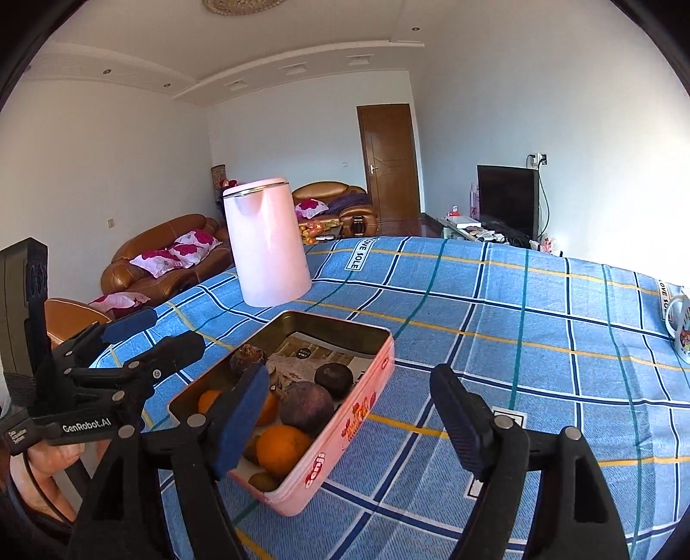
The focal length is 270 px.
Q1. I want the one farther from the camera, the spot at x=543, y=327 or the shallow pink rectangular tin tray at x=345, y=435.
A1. the spot at x=543, y=327

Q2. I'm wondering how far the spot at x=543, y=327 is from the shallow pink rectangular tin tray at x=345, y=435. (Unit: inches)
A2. 11.6 inches

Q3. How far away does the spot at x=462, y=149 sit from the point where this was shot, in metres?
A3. 2.330 metres

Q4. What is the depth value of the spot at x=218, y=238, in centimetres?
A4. 308.4 centimetres

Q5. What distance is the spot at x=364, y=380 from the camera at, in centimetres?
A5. 21.3 centimetres

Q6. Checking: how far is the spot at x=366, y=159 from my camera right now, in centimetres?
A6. 395.9 centimetres

